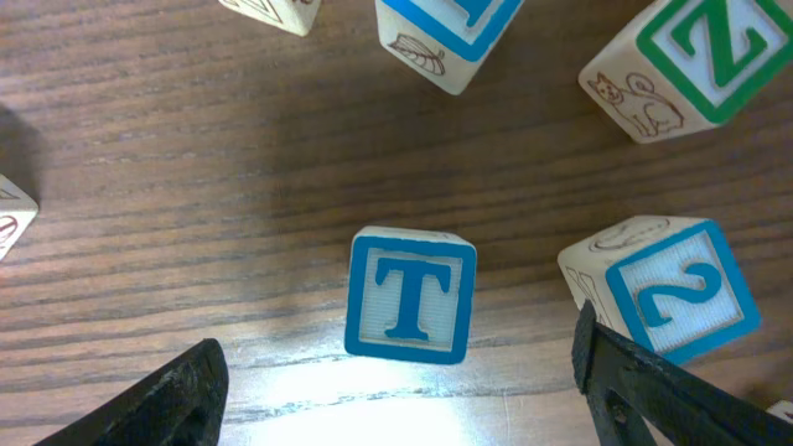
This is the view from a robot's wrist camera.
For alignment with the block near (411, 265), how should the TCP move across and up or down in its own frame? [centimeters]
Shift 0.5 cm right and 2.2 cm up.
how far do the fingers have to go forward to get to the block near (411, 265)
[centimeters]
Looks like 1.1 cm.
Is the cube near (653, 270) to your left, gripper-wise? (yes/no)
No
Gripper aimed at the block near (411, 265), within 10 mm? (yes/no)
No
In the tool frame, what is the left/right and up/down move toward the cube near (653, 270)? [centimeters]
It's 6.3 cm right and 2.0 cm up.
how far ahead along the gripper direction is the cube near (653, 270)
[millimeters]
It's 11 mm.
